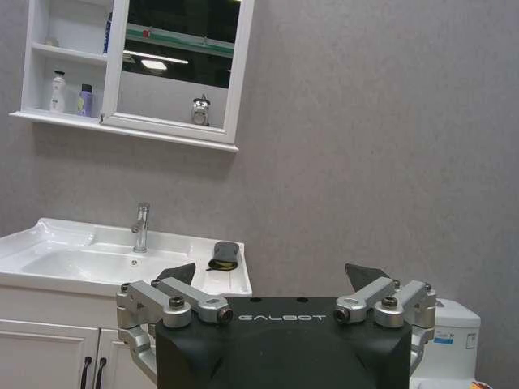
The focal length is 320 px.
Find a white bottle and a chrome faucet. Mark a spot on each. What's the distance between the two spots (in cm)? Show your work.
White bottle: at (58, 83), depth ≈ 108.6 cm
Chrome faucet: at (139, 228), depth ≈ 113.9 cm
Gap in the image plane ≈ 57.7 cm
Depth gap = 113.9 - 108.6 = 5.3 cm
Total distance = sqrt(gap in the image plane^2 + depth gap^2) = sqrt(57.7^2 + 5.3^2) = 57.9 cm
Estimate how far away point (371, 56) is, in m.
1.179
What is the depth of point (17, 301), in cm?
80.9
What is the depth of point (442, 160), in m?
1.253
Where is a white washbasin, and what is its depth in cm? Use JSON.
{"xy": [63, 255], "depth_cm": 106.6}
